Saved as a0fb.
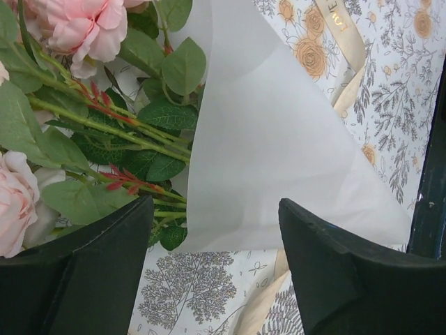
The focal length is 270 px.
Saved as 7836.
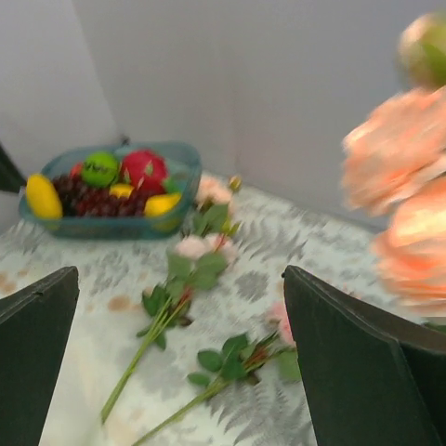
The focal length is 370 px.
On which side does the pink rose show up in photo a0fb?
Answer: Left
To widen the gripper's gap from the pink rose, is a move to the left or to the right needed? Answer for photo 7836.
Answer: Left
